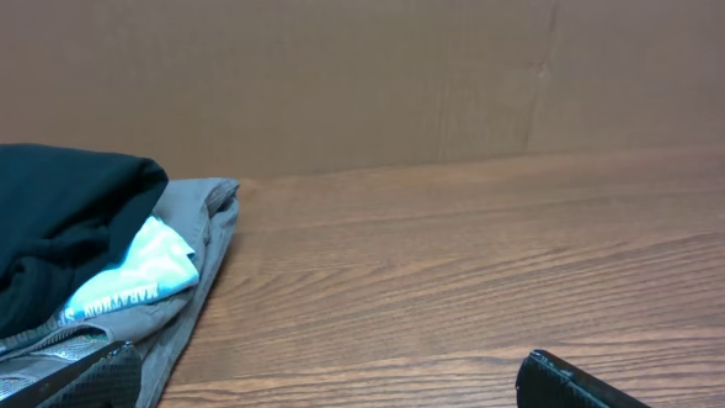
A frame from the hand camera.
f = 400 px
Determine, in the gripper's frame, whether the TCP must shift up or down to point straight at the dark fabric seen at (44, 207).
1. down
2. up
1
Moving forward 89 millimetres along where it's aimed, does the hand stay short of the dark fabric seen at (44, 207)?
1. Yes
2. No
1
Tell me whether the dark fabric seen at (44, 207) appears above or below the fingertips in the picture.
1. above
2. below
1
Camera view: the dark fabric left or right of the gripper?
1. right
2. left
2
